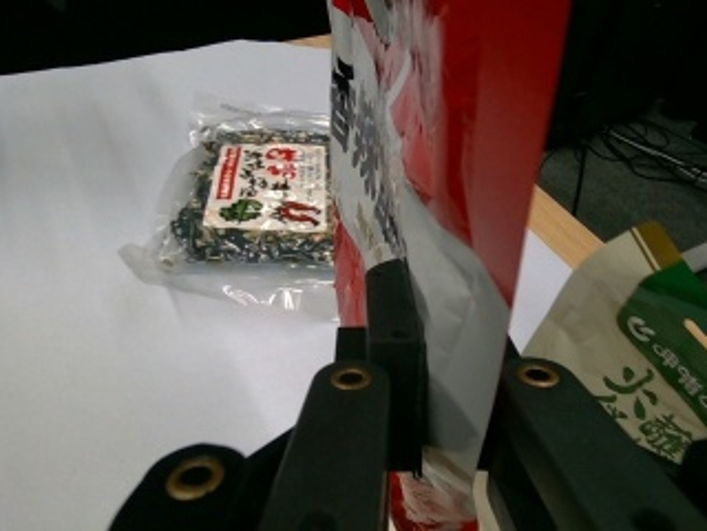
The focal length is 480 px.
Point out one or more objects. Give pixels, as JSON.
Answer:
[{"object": "red bag", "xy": [436, 167]}]

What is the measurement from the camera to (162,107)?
0.526 metres

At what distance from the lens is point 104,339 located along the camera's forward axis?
33.7 cm

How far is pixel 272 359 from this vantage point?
1.099 ft

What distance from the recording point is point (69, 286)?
365 mm

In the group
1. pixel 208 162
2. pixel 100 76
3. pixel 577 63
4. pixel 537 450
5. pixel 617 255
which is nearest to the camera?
pixel 537 450

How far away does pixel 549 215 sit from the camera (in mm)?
471

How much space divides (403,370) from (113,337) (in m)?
0.316

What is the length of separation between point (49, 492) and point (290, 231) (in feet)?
0.754

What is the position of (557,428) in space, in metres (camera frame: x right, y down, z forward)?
(0.027, 0.021, 0.061)

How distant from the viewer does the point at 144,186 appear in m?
0.441

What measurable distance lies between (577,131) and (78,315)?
1.724m

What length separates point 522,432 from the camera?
2.52 inches

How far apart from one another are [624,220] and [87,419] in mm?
1572

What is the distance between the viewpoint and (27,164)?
1.477 feet

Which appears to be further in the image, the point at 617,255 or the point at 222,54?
the point at 222,54

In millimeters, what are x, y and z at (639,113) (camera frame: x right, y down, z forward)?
(1146, -606, 1866)
